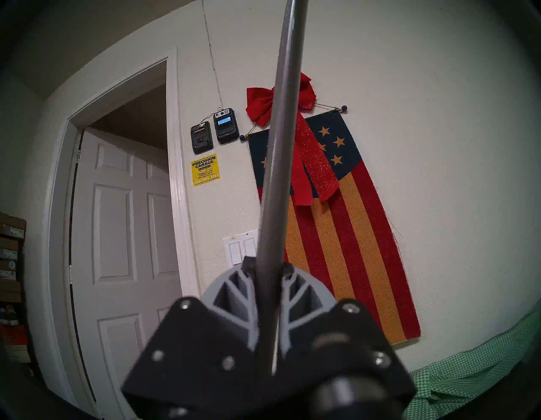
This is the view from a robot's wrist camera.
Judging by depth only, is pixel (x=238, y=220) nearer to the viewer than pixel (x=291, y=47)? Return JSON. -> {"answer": false}
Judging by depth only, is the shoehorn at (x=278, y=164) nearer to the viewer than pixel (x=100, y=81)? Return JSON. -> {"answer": true}
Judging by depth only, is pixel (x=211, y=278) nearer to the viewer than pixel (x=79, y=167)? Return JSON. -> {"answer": true}
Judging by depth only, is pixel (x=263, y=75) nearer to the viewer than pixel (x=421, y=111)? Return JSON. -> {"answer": false}
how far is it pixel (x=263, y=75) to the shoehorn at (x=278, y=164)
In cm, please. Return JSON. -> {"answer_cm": 17.3}
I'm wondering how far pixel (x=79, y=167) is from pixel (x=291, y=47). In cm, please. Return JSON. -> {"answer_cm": 27.2}
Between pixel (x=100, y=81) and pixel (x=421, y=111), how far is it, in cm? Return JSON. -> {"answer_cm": 47.0}
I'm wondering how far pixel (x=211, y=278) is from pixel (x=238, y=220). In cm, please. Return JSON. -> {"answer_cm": 5.7}
